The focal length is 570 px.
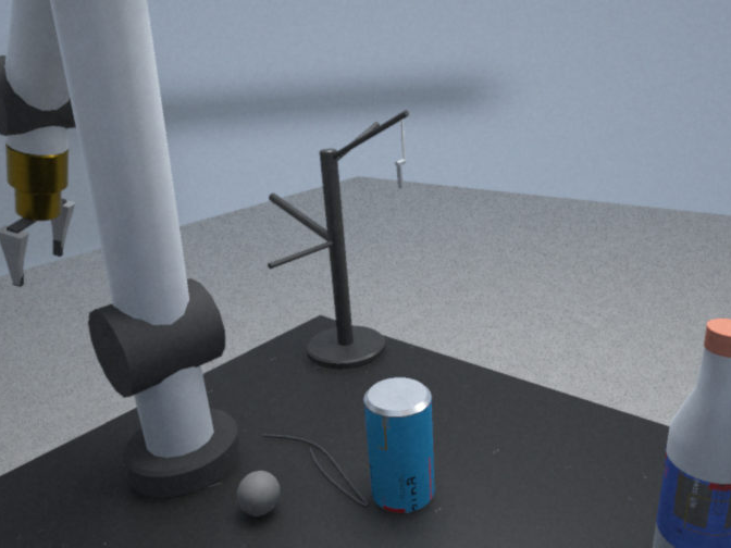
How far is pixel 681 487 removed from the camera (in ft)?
1.45

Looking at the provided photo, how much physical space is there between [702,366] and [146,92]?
1.651 feet

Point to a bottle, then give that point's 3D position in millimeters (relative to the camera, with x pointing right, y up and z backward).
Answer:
(709,448), at (257, -130, -416)

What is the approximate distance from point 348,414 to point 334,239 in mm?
250

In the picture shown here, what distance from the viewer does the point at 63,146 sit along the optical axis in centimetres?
79.4

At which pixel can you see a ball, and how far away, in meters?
(258, 493), 0.569 meters

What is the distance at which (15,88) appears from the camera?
2.291 ft

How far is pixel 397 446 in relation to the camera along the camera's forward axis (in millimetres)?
541

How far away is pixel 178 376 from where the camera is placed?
23.94 inches

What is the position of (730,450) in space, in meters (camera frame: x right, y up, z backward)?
(0.269, -0.131, -0.412)

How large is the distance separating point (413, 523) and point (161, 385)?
0.960 ft

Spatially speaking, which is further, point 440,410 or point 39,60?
point 440,410

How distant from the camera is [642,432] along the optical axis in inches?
26.03

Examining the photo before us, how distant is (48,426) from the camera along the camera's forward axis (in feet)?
7.54

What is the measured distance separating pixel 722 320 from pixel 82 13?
1.791 ft

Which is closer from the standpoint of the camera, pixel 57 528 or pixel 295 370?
pixel 57 528

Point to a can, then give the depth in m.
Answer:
(399, 444), 0.540 m

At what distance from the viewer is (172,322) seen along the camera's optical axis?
58.6 centimetres

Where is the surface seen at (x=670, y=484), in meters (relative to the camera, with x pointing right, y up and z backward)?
(0.246, -0.170, -0.452)

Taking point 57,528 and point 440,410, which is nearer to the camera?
point 57,528
